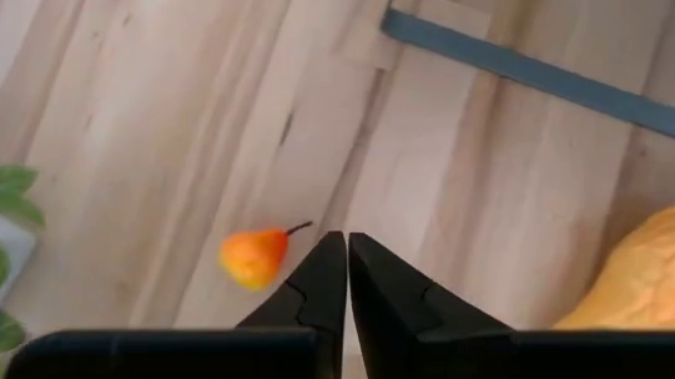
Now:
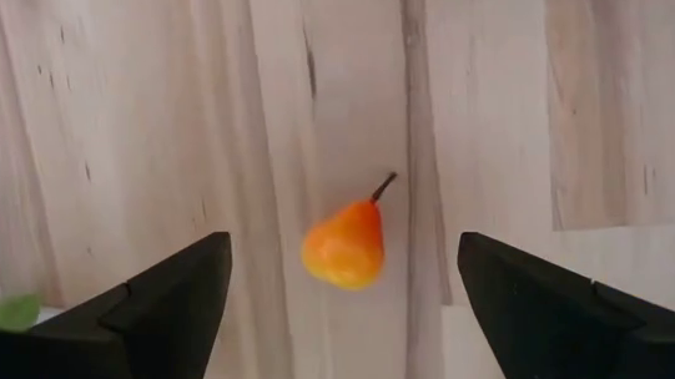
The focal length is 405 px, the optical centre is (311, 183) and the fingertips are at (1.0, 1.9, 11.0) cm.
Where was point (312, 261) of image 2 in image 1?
[225, 254]
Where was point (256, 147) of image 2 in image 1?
[223, 161]
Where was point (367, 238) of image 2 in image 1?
[272, 255]
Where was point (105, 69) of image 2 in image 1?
[144, 58]
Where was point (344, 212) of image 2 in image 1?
[263, 232]
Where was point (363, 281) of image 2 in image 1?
[256, 283]
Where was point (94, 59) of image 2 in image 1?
[140, 48]
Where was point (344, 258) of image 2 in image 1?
[250, 261]
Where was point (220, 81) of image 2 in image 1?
[220, 107]
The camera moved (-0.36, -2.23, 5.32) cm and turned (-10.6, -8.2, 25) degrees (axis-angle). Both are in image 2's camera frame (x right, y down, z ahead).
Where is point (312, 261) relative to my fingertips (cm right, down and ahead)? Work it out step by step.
Same point in image 1: (225, 254)
Lens distortion: small
With the camera's turn undone = (225, 254) rotated by (10.6, 8.2, -25) degrees = (304, 196)
Parallax in y = 196 - 261 = -65 px
Pixels from centre = 196 - 183 = 13 px
Depth = (focal length · move down - pixels from centre · move ahead) / parallax = (405 · (-2.23) - 13 · 5.32) / (-65) = (-903.15 - 69.16) / (-65) = -972.31 / (-65) = 15.0 cm
Right of the camera = (x - centre x) · depth / focal length = (312 - 311) · 15.0 / 405 = 0.0 cm
Down from the camera = (y - centre y) · depth / focal length = (261 - 183) · 15.0 / 405 = 2.9 cm
From the fingertips = (right, down, depth) - fingertips = (0.0, 2.9, 15.0) - (1.0, 1.9, 11.0) = (-1.0, 1.0, 4.0) cm
Between the fingers? no
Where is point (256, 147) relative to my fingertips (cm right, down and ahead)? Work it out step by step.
Same point in image 1: (223, 161)
Lens distortion: small
With the camera's turn undone = (223, 161) rotated by (10.6, 8.2, -25) degrees = (262, 115)
Parallax in y = 115 - 147 = -32 px
Pixels from centre = 115 - 183 = -68 px
Depth = (focal length · move down - pixels from centre · move ahead) / parallax = (405 · (-2.23) - (-68) · 5.32) / (-32) = (-903.15 - (-361.76)) / (-32) = -541.39 / (-32) = 16.9 cm
Right of the camera = (x - centre x) · depth / focal length = (256 - 311) · 16.9 / 405 = -2.3 cm
Down from the camera = (y - centre y) · depth / focal length = (147 - 183) · 16.9 / 405 = -1.5 cm
From the fingertips = (right, down, depth) - fingertips = (-2.3, -1.5, 16.9) - (1.0, 1.9, 11.0) = (-3.3, -3.4, 5.9) cm
Between the fingers? no
